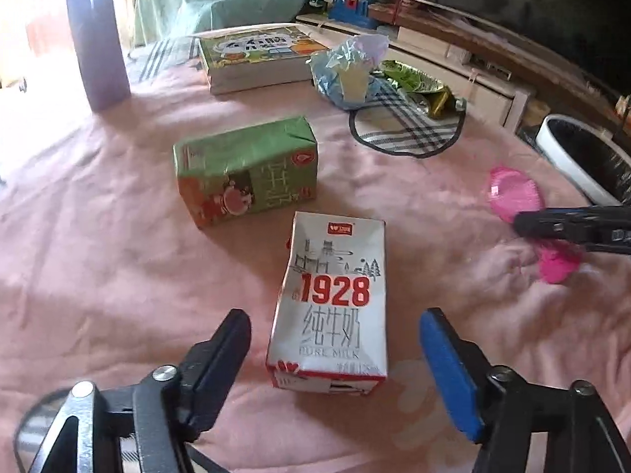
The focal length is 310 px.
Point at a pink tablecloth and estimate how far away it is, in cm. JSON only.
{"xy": [97, 265], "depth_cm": 15.6}
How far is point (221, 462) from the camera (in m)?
0.100
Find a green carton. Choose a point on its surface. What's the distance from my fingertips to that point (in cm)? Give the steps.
Where the fingertips would meet: pixel (331, 314), depth ≈ 13.1 cm
Green carton: pixel (247, 170), depth ≈ 16.7 cm
Ahead = object depth - fingertip depth = 16.7 - 13.1 = 3.6 cm
Right of the fingertips ≈ -4.7 cm
Down from the fingertips ≈ -7.0 cm
Distance = √(ahead² + right² + down²) = √(3.6² + (-4.7)² + (-7.0)²) = 9.2 cm
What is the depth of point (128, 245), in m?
0.169
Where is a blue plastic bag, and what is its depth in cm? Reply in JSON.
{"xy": [348, 70], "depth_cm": 24.9}
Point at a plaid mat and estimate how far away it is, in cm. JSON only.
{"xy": [408, 130], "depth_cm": 27.8}
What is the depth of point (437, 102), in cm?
28.6
